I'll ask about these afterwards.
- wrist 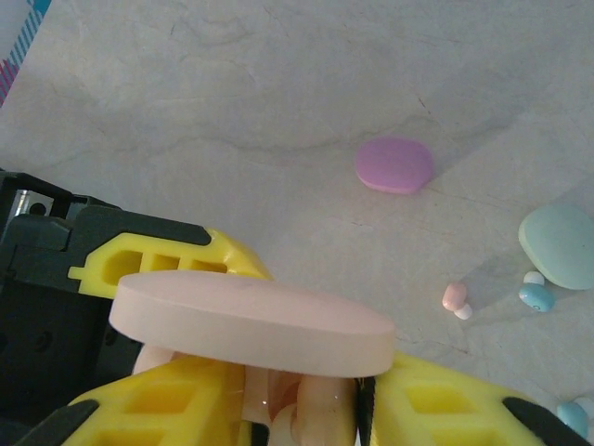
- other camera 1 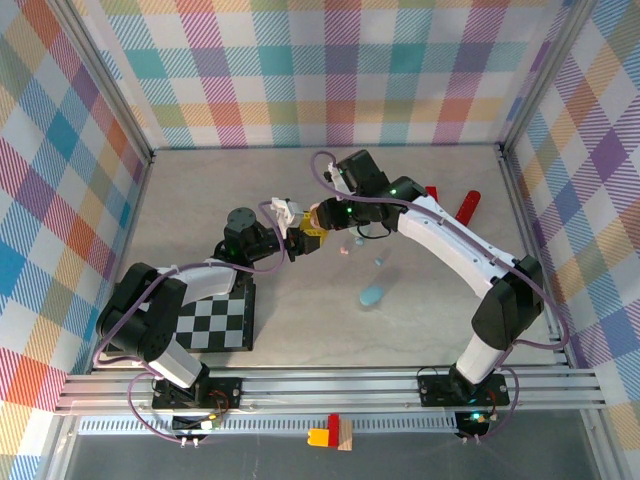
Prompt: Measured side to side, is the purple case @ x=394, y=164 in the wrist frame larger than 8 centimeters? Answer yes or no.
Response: No

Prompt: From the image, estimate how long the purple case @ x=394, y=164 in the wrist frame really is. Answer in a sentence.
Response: From one end to the other, the purple case @ x=394, y=164 in the wrist frame is roughly 6.0 centimeters.

